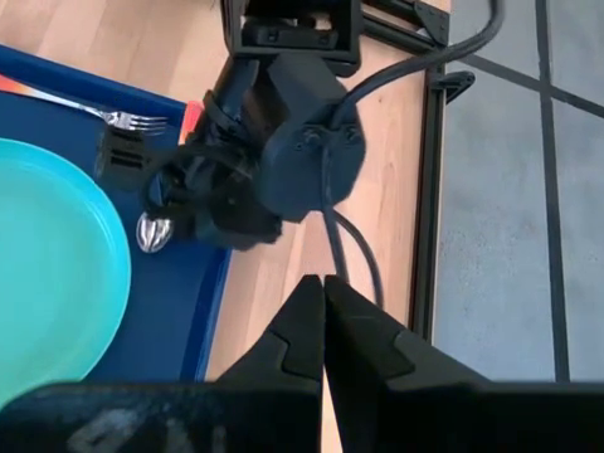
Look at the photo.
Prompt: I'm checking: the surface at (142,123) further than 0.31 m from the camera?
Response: yes

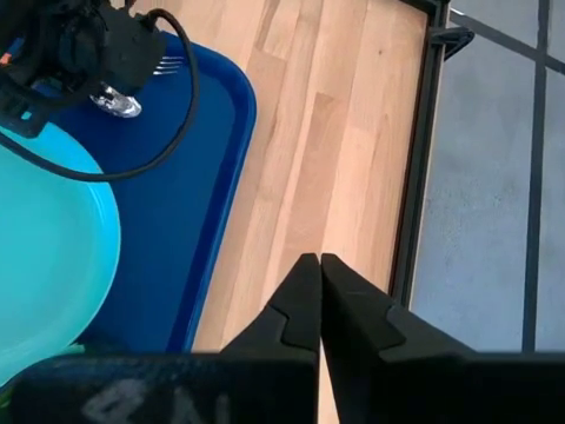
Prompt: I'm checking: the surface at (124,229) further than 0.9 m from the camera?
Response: no

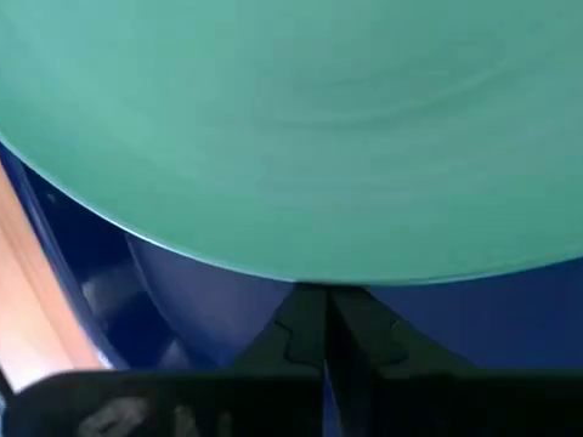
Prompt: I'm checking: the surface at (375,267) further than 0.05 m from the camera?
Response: yes

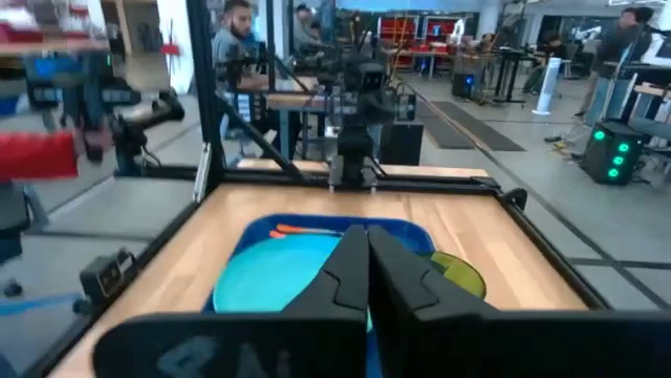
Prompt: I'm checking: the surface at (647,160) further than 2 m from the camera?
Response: yes

